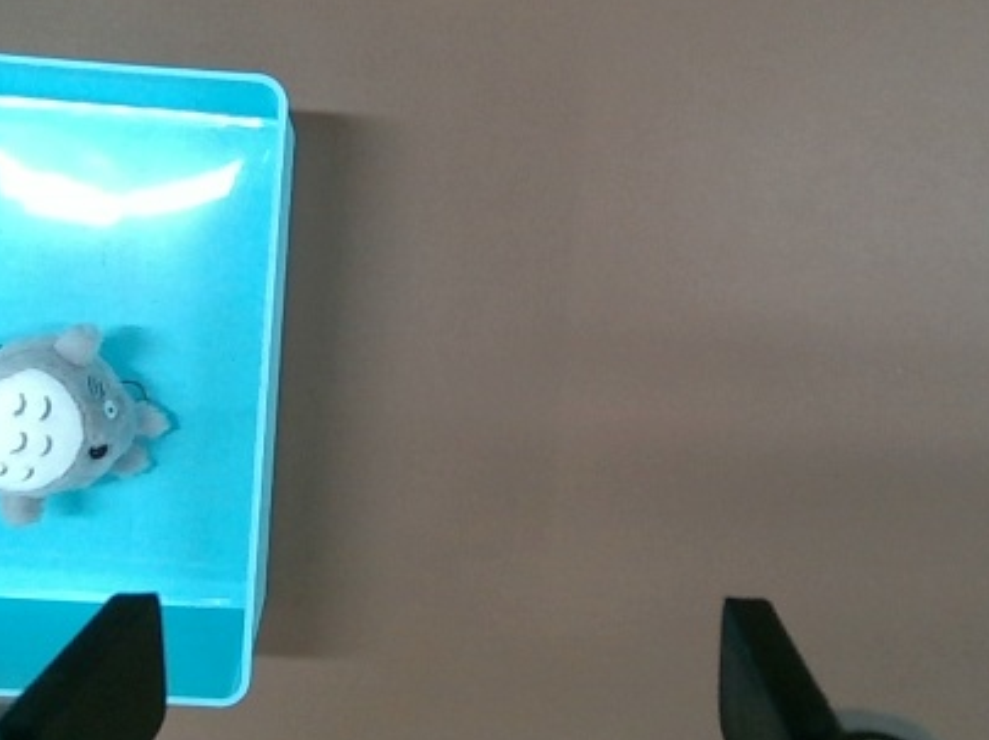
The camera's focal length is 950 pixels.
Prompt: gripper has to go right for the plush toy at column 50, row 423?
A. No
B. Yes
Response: A. No

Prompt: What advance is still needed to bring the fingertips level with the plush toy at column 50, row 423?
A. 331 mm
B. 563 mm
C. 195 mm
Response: A. 331 mm

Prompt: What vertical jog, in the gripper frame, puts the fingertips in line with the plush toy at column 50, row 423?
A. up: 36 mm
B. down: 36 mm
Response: B. down: 36 mm

